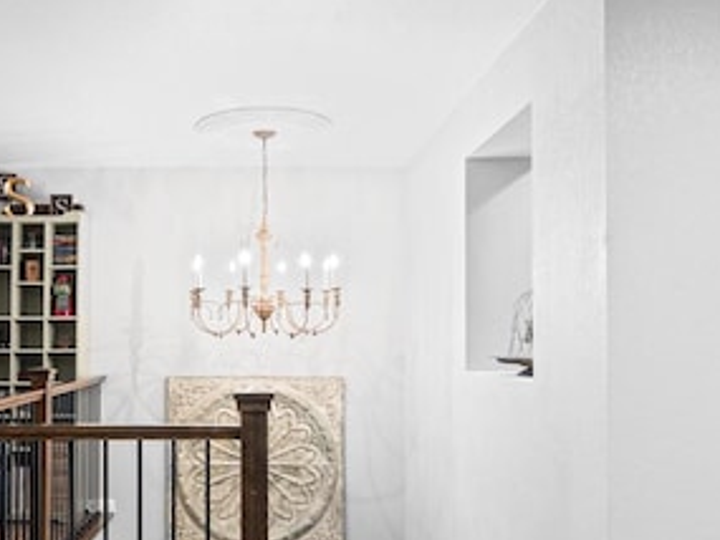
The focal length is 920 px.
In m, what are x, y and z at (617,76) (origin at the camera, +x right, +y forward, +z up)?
(0.73, 2.83, 0.55)

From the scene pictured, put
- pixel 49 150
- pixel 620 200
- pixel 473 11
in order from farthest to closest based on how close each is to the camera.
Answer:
1. pixel 49 150
2. pixel 473 11
3. pixel 620 200

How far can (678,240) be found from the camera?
2.82 meters

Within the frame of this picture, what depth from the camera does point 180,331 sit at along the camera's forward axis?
6018mm

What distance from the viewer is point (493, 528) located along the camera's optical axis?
13.0 feet

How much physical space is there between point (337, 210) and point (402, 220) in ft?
1.46

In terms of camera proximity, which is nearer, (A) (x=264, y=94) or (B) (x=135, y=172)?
(A) (x=264, y=94)

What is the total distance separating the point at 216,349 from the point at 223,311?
0.26m

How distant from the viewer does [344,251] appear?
628 centimetres

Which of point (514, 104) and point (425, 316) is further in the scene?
point (425, 316)

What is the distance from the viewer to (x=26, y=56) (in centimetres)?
370

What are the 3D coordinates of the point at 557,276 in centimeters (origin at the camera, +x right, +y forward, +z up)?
(65, 321, -3)

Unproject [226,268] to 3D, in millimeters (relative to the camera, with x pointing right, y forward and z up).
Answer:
(-904, 6113, 5)

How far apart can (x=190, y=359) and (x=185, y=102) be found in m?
2.13

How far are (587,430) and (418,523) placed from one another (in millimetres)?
3036

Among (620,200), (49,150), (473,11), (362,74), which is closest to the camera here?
(620,200)

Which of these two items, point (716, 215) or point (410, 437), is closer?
point (716, 215)

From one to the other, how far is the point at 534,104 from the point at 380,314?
298 centimetres

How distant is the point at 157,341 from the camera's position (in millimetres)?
5992

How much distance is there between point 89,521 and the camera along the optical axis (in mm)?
5393

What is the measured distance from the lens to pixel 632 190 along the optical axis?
281cm

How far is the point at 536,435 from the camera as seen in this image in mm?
3407

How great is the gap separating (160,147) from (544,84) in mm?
2780
